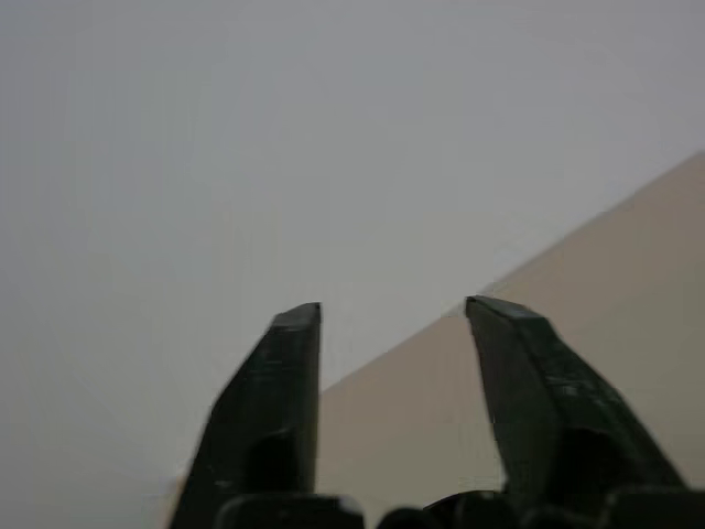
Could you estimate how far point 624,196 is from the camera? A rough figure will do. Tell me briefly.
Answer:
Depth: 22 inches.
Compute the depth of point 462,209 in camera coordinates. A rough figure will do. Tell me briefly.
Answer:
22 inches, roughly.
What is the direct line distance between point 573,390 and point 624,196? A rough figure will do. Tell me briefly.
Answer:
About 24 inches apart.
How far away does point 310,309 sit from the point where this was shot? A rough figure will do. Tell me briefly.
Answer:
About 4 inches from the camera.
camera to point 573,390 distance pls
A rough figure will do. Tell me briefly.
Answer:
Depth: 3 inches.
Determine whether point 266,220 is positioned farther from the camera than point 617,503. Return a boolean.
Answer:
True
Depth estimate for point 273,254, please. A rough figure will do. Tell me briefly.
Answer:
22 inches, roughly.
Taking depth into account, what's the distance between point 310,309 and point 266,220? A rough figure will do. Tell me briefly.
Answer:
Roughly 19 inches in a straight line.
